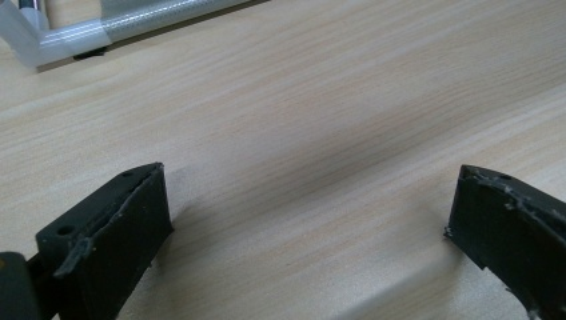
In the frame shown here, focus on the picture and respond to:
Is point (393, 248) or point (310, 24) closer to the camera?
point (393, 248)

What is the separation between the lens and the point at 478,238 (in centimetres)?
7.7

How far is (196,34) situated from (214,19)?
1.3 centimetres

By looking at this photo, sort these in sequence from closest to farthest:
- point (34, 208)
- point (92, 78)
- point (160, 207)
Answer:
point (160, 207)
point (34, 208)
point (92, 78)

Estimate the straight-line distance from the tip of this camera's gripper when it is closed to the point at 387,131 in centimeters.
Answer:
3.9

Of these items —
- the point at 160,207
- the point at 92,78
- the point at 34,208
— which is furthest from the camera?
the point at 92,78

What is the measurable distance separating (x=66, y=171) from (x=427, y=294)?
138mm

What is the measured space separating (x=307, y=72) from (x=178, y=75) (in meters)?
0.059

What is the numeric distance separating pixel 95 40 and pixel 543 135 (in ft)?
0.646

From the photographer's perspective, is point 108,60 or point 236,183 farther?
point 108,60

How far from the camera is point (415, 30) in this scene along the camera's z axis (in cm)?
14.5

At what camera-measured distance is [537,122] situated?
0.122 meters

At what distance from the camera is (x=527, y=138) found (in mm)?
119

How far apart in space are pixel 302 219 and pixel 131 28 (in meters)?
0.115

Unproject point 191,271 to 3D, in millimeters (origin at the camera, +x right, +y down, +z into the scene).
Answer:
(-31, 37, 97)

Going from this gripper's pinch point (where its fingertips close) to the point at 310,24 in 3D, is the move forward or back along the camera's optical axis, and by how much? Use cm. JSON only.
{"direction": "forward", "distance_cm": 3.2}

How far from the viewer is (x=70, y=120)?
121 millimetres

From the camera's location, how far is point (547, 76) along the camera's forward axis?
0.132m

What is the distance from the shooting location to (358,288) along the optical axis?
0.310 ft

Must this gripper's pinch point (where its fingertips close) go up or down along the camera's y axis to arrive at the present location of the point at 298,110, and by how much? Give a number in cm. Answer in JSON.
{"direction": "up", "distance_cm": 2.9}

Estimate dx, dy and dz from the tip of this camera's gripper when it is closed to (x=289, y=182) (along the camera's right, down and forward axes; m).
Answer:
(-0.007, 0.001, -0.003)

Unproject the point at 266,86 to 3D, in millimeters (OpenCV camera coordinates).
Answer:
(-8, -33, 129)

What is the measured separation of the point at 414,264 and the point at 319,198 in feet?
0.128

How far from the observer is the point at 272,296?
0.093 meters

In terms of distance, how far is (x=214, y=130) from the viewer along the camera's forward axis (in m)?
0.119

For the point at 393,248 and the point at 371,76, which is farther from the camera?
the point at 371,76

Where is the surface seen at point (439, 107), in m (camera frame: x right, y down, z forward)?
(0.068, -0.023, 0.125)
